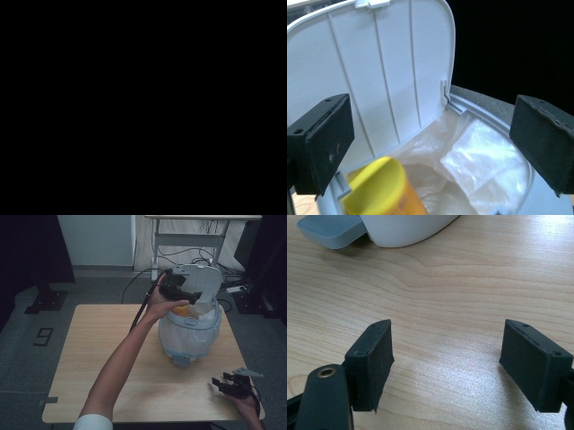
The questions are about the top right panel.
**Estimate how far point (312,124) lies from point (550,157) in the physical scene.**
Roughly 0.09 meters.

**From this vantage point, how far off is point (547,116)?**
Roughly 0.08 meters.

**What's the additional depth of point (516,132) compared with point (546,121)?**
Roughly 0.02 meters.

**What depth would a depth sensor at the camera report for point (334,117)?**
Roughly 0.08 meters.

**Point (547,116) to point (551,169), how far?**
Roughly 0.02 meters.

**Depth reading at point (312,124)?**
Roughly 0.07 meters.

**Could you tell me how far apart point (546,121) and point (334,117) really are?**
Roughly 0.09 meters.

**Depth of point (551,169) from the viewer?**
Roughly 0.08 meters.

